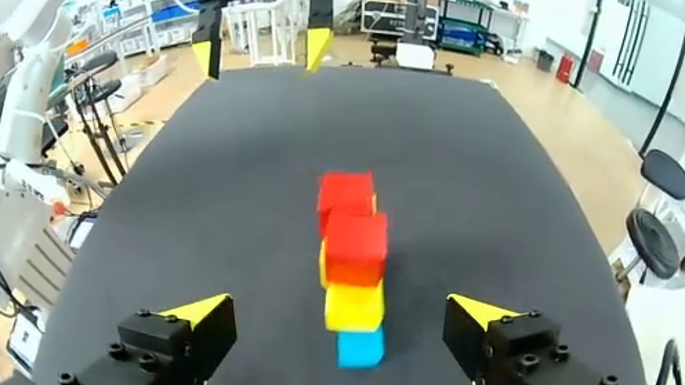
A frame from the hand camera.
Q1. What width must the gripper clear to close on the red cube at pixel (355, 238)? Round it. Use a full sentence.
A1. From the image, the width of the red cube at pixel (355, 238) is estimated at 1 in.

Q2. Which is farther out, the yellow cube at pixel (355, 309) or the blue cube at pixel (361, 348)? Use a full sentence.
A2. Of the two, the yellow cube at pixel (355, 309) and the blue cube at pixel (361, 348), the farther is the blue cube.

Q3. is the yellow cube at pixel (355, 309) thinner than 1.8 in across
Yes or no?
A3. yes

